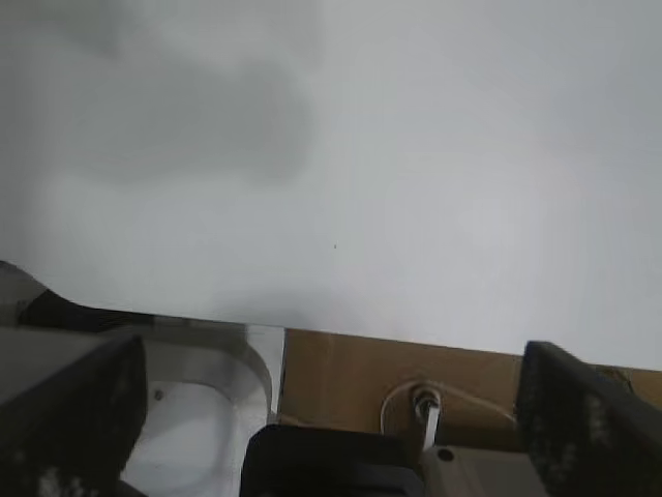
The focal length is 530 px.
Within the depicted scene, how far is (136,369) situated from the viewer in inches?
4.50

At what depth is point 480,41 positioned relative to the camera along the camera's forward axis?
0.319 m

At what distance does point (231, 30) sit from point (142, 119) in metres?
0.074

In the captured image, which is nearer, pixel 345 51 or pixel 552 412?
pixel 552 412

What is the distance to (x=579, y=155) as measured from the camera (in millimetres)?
320

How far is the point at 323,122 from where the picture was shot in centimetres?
31.4

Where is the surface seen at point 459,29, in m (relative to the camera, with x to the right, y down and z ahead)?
(0.075, -0.124, 0.320)

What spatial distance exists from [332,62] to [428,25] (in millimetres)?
62

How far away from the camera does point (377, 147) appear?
31.5 centimetres

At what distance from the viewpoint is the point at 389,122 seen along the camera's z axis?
0.316m

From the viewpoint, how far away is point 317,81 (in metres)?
0.315

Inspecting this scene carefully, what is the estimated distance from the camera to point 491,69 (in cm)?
31.8

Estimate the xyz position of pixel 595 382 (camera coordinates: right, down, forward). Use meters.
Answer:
(0.048, 0.027, 0.099)

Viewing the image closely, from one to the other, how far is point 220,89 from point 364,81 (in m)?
0.085

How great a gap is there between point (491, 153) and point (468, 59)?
5.8 cm

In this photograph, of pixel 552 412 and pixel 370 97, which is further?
pixel 370 97

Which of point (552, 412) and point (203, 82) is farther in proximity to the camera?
point (203, 82)

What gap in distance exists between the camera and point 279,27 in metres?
0.317

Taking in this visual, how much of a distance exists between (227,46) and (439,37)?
0.414 ft

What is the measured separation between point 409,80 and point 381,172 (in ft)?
0.188

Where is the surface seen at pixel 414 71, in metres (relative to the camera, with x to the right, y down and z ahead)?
(0.048, -0.098, 0.317)
